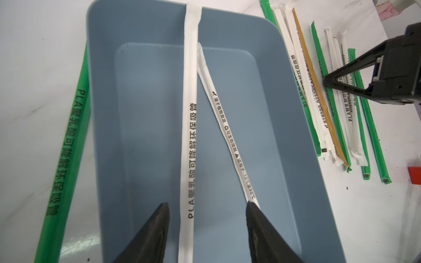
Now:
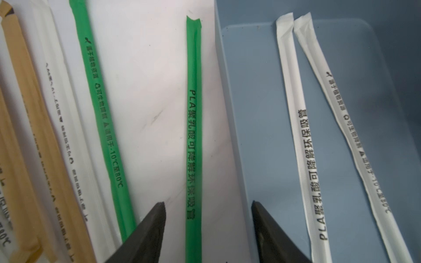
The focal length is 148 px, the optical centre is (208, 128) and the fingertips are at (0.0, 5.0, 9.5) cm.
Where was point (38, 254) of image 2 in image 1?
out of view
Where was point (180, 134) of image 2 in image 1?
[59, 131]
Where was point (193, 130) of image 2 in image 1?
[73, 128]
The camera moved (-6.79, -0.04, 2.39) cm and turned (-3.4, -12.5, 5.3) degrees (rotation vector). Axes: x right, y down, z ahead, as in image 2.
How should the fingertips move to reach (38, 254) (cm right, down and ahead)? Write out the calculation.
In image 1: out of view, so can't triangulate
Depth ≈ 8.5 cm
Right of the camera ≈ -9.9 cm
Down from the camera ≈ 6.8 cm
From the fingertips = (right, down, depth) - fingertips = (-9.9, 6.8, 8.5) - (0.0, 5.0, 9.5) = (-9.9, 1.8, -1.0) cm
If I closed now, would that point be between the fingertips? no
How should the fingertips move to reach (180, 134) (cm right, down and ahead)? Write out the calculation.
In image 1: (59, 131)
Lens distortion: small
Without the rotation = (59, 131) rotated by (3.4, 12.5, -5.3) degrees = (114, 133)
Shift in x = 114 - 180 = -66 px
Pixels from centre = 114 - 208 = -94 px
Depth = (focal length · move right - pixels from centre · move ahead) / shift = (148 · (-6.79) - (-94) · 2.39) / (-66) = (-1004.92 - (-224.66)) / (-66) = -780.26 / (-66) = 11.8 cm
Right of the camera = (x - centre x) · depth / focal length = (180 - 208) · 11.8 / 148 = -2.2 cm
Down from the camera = (y - centre y) · depth / focal length = (134 - 128) · 11.8 / 148 = 0.5 cm
From the fingertips = (right, down, depth) - fingertips = (-2.2, 0.5, 11.8) - (0.0, 5.0, 9.5) = (-2.2, -4.5, 2.3) cm
If I closed now, would that point be between the fingertips? no
